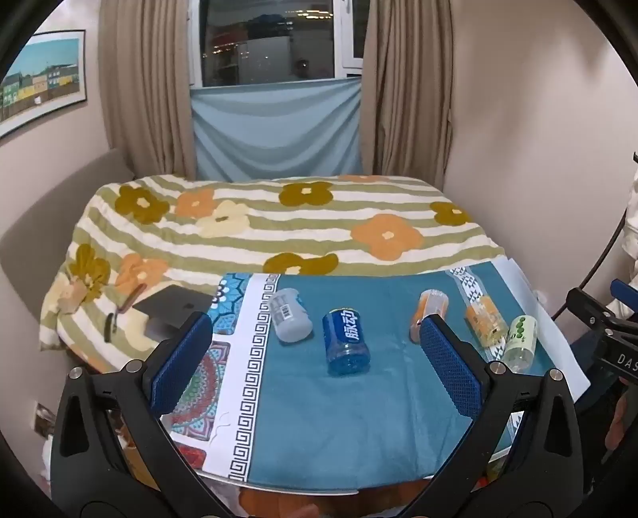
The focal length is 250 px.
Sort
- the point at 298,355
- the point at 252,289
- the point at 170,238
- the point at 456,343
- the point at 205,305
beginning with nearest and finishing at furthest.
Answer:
the point at 456,343 → the point at 298,355 → the point at 252,289 → the point at 205,305 → the point at 170,238

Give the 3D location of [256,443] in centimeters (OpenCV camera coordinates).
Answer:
(-8.4, 27.2, 24.8)

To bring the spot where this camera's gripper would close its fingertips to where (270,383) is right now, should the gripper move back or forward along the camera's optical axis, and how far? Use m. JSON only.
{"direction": "forward", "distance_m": 0.198}

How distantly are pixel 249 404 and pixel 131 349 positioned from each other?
524mm

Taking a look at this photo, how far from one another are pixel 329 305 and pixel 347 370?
143 mm

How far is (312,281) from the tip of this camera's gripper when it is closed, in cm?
37.9

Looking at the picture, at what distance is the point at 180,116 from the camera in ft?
3.866

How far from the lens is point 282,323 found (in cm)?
36.2

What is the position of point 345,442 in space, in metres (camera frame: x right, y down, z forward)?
(0.038, 0.265, 0.252)

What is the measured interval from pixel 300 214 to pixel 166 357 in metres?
0.996

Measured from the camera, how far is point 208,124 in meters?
1.343

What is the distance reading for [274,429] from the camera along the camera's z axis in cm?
26.8

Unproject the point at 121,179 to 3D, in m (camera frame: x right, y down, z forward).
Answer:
(-1.243, -0.420, 1.149)

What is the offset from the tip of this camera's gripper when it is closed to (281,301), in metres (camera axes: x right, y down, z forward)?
(-0.058, 0.055, 0.259)

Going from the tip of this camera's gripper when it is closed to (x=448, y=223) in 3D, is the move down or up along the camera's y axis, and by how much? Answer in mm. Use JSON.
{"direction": "up", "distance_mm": 131}

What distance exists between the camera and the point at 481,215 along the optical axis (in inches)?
43.46

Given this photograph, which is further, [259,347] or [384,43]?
[384,43]

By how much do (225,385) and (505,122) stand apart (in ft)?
4.508

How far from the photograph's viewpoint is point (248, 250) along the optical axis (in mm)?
888

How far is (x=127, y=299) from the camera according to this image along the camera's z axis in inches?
26.63

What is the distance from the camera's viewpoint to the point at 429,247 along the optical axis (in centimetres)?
86.2

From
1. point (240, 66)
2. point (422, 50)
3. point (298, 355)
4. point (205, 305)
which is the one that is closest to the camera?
point (298, 355)

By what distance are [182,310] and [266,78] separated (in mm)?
1393

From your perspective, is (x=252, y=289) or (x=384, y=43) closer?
(x=252, y=289)

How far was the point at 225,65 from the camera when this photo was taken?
1.172 meters

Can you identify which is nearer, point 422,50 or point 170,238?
point 170,238

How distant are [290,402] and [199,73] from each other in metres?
1.711
